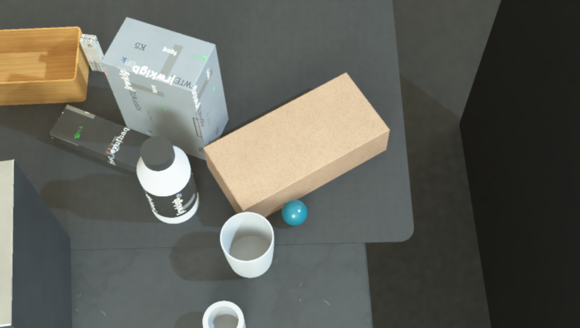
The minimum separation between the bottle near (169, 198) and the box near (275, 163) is 0.023m.
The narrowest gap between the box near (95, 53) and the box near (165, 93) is 0.062m.
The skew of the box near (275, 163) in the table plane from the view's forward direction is 61 deg.
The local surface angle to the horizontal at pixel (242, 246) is 0 deg.
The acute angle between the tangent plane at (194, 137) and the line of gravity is 0 deg.
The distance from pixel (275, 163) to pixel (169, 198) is 0.110m.
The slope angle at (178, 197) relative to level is 90 deg.
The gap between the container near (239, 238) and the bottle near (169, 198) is 0.050m.
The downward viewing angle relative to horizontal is 63 deg.
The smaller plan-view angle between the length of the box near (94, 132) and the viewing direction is 64 deg.
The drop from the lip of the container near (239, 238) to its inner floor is 0.050m.
